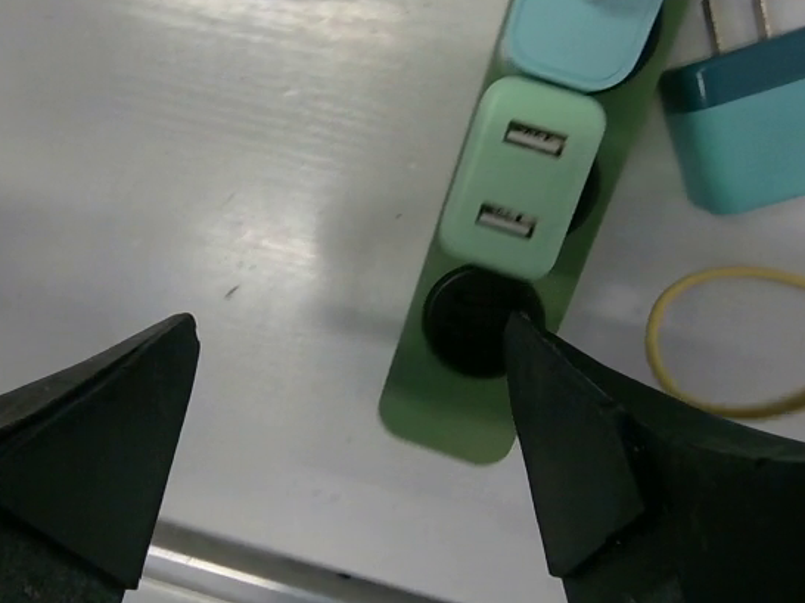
If the loose teal plug at pixel (755, 130) is nudged a bit to the left in the camera view, does the horizontal gap between it and the empty socket at pixel (482, 319) shrink?
yes

Imagine showing someone this image flipped left-to-right; which object would they see farther left, the loose teal plug at pixel (755, 130) or the green power strip at pixel (468, 423)?
the loose teal plug

In pixel coordinates where y counts downward from the top row, which of the loose teal plug at pixel (755, 130) or the empty socket at pixel (482, 319) has the larger y value?
the empty socket

